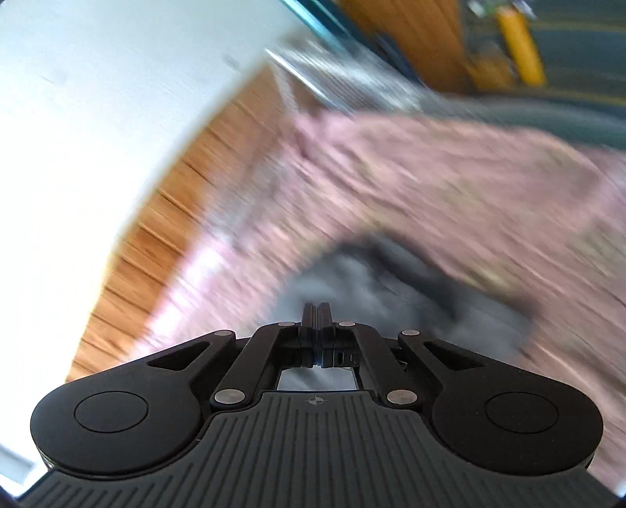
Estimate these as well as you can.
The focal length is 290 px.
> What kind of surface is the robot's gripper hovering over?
It is over a rumpled pink patterned fabric that looks like a bed sheet, with wood along its edge.
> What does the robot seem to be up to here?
It seems to be reaching for a crumpled grey cloth, perhaps to pick it up or fold it.
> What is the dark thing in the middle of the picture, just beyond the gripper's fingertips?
It looks like a crumpled piece of dark grey cloth, possibly a garment.
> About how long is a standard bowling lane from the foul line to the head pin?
It is 60 feet, or about 18.3 metres.
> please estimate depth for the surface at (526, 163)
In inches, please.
10.2 inches
